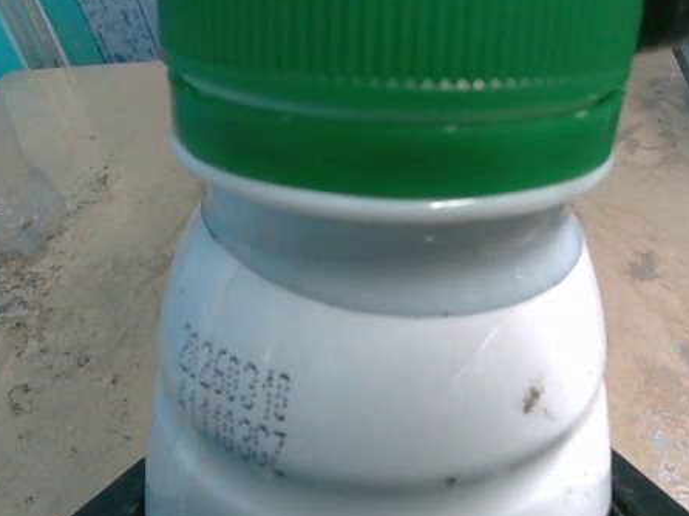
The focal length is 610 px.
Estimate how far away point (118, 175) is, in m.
0.459
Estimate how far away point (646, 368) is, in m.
0.252
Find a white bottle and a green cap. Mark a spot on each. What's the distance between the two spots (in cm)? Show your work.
White bottle: at (379, 433), depth ~ 4.5 cm
Green cap: at (376, 44), depth ~ 3.6 cm
Offset in the image plane ~ 2.6 cm
Depth offset = 4.5 - 3.6 = 0.9 cm
Straight-line distance = sqrt(offset in the image plane**2 + depth offset**2) = sqrt(2.6**2 + 0.9**2) = 2.8 cm
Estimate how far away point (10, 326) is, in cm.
33.4
